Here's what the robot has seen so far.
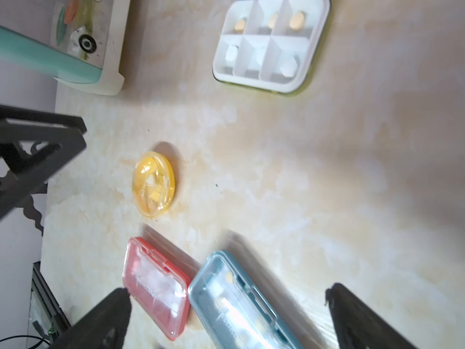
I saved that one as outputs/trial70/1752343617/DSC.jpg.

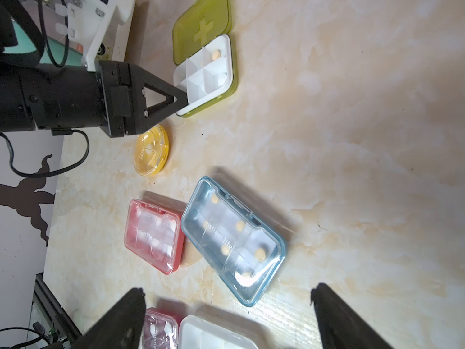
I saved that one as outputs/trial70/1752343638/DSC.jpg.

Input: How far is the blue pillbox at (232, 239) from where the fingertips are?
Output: 11.0 cm
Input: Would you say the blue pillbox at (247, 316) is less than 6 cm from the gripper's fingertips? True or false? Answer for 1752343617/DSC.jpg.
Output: False
